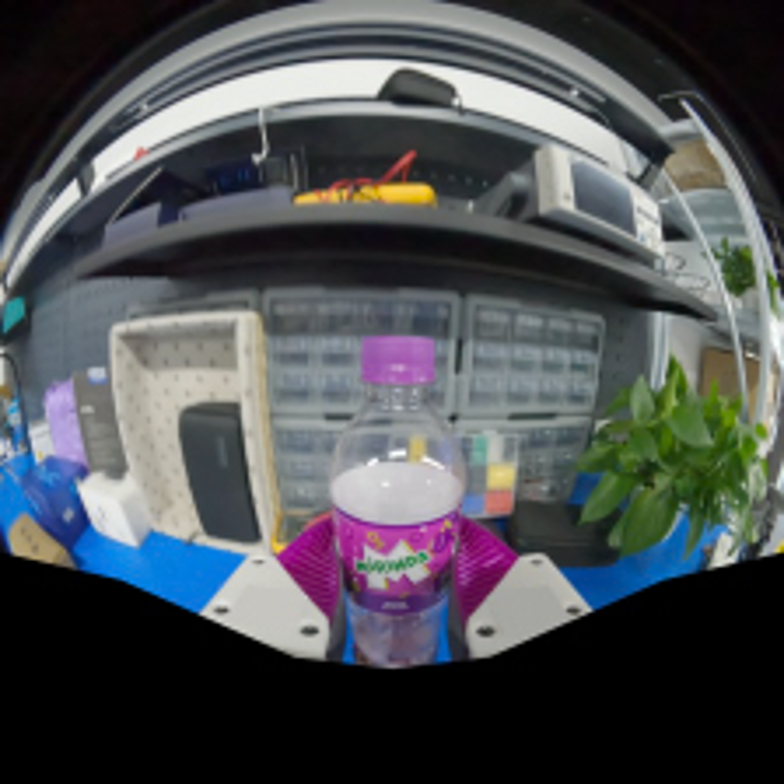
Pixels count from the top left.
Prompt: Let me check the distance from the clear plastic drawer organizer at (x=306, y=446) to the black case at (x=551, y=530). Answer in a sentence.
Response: The distance of the clear plastic drawer organizer at (x=306, y=446) from the black case at (x=551, y=530) is about 387 mm.

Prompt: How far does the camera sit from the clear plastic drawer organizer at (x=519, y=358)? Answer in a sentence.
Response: The camera depth at the clear plastic drawer organizer at (x=519, y=358) is 447 mm.

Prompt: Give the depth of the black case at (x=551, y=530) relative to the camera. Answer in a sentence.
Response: The z-distance from the camera to the black case at (x=551, y=530) is 363 mm.

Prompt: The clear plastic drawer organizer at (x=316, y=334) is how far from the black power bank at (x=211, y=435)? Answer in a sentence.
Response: In the real scene, the black power bank at (x=211, y=435) and the clear plastic drawer organizer at (x=316, y=334) are separated by 197 mm, point to point.

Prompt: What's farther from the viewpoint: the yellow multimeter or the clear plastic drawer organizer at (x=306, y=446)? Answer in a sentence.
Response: Comparing the yellow multimeter with the clear plastic drawer organizer at (x=306, y=446), the object at greater depth is the clear plastic drawer organizer.

